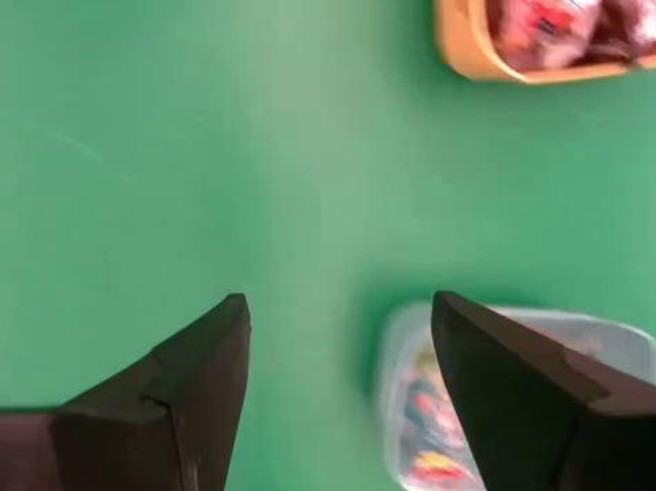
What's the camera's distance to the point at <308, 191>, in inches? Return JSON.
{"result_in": 10.5}
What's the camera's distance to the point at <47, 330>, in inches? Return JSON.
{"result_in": 9.8}
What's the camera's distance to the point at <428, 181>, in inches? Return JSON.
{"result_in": 11.1}
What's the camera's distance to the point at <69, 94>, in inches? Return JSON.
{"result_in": 9.1}
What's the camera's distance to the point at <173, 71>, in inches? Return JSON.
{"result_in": 9.5}
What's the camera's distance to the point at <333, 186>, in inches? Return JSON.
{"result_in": 10.6}
